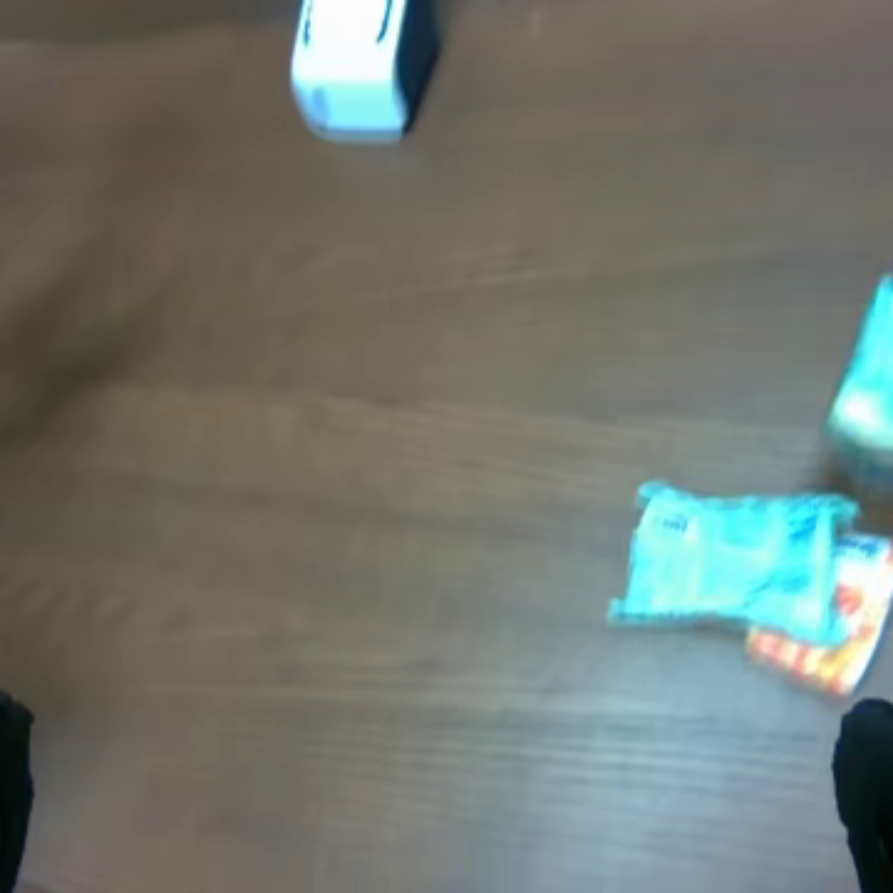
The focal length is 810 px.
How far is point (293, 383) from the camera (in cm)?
58.0
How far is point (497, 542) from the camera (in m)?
0.49
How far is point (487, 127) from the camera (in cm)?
60.8
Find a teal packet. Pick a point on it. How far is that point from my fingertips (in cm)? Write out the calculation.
Where the fingertips would meet: at (450, 739), depth ≈ 9.5 cm
Teal packet: at (733, 556), depth ≈ 39.9 cm
Ahead = object depth - fingertip depth = 39.9 - 9.5 = 30.4 cm
Right of the fingertips ≈ 14.0 cm
Down from the fingertips ≈ 2.2 cm
Total distance = √(ahead² + right² + down²) = √(30.4² + 14.0² + 2.2²) = 33.5 cm
